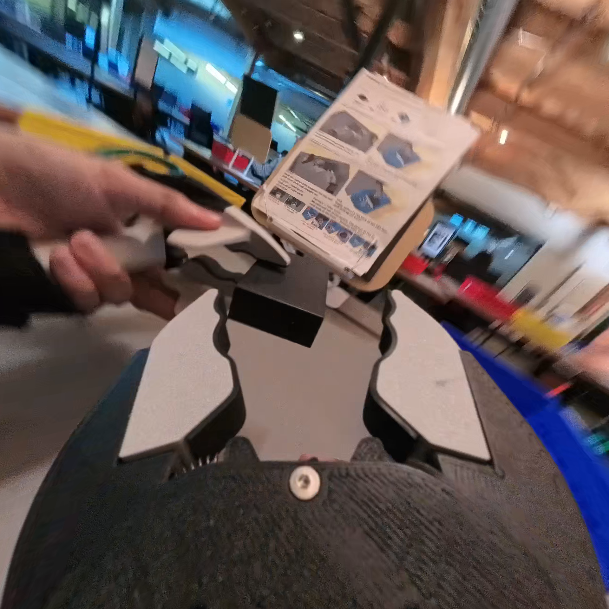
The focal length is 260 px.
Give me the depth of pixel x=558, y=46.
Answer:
The camera sees pixel x=558, y=46 at a depth of 278 centimetres.
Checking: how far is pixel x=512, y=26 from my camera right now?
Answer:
Pixel x=512, y=26 lies at roughly 297 centimetres from the camera.
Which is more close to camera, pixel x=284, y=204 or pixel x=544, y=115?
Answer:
Between pixel x=284, y=204 and pixel x=544, y=115, the one more in the foreground is pixel x=284, y=204.
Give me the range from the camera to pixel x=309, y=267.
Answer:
Judging by eye, pixel x=309, y=267 is 20 centimetres from the camera.
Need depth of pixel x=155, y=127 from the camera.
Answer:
Pixel x=155, y=127 has a depth from the camera of 324 centimetres.
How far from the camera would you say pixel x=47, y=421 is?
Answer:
Pixel x=47, y=421 is at a depth of 17 centimetres.
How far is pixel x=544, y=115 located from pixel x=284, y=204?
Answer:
distance from pixel x=544, y=115 to pixel x=284, y=204 is roughly 569 centimetres
